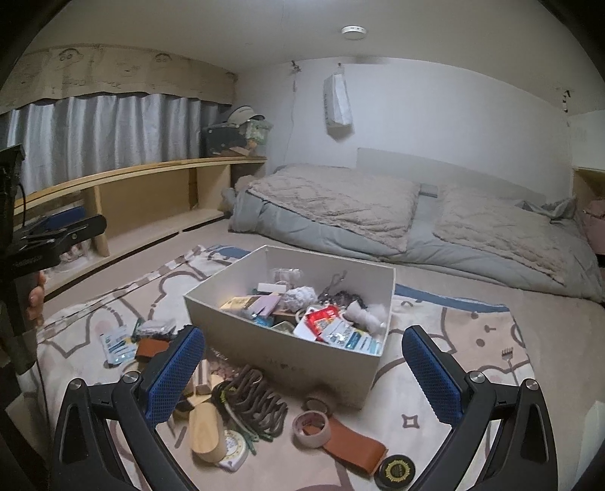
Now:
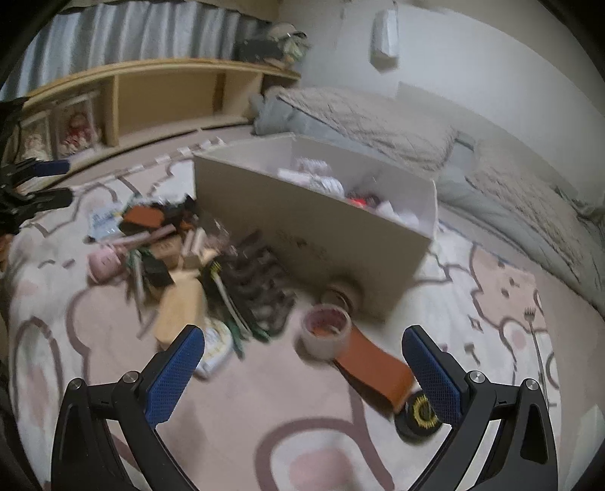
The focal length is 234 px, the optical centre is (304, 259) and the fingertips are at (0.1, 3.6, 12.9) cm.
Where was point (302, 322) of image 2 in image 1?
[294, 424]
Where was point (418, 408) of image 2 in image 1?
[389, 469]
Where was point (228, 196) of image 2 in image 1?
[220, 332]
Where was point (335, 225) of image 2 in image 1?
[305, 355]
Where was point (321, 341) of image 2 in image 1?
[309, 437]
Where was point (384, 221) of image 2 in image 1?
[342, 350]
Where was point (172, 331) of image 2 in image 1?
[203, 445]
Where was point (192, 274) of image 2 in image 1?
[206, 398]
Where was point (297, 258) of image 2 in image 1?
[283, 375]
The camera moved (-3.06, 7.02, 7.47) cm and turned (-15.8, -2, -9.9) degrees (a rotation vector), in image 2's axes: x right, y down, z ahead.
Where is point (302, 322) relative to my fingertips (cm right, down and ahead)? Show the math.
Match in image 1: (294, 424)
Lens distortion: too large to triangulate
Estimated depth ≈ 19.8 cm
Right of the camera ≈ -0.2 cm
Down from the camera ≈ 5.5 cm
From the fingertips = (right, down, depth) - fingertips = (-0.2, 5.5, 19.8) - (0.1, 3.6, 12.9) = (-0.3, 1.9, 6.9) cm
Would the fingertips close on that exact spot? no
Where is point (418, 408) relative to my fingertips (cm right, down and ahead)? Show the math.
Match in image 1: (389, 469)
Lens distortion: too large to triangulate
Estimated depth ≈ 15.1 cm
Right of the camera ≈ 9.6 cm
Down from the camera ≈ 12.6 cm
From the fingertips = (right, down, depth) - fingertips = (9.6, 12.6, 15.1) - (0.1, 3.6, 12.9) = (9.5, 9.0, 2.2) cm
Would the fingertips close on that exact spot? no
